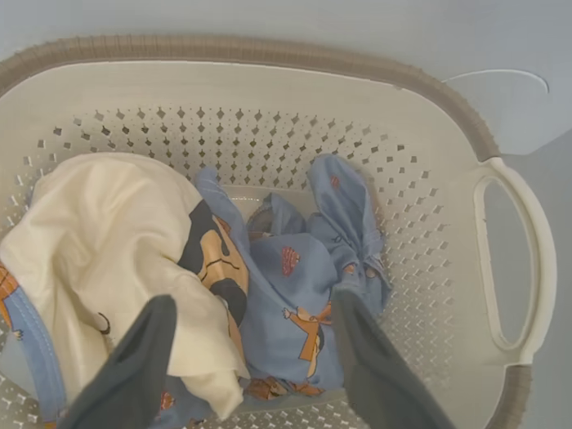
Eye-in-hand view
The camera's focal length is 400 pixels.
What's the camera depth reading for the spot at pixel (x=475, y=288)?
230 mm.
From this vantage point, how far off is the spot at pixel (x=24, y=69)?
190 mm.
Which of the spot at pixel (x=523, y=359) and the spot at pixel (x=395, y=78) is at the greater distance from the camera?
The spot at pixel (x=395, y=78).
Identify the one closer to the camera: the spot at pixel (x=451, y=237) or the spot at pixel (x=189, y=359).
The spot at pixel (x=189, y=359).
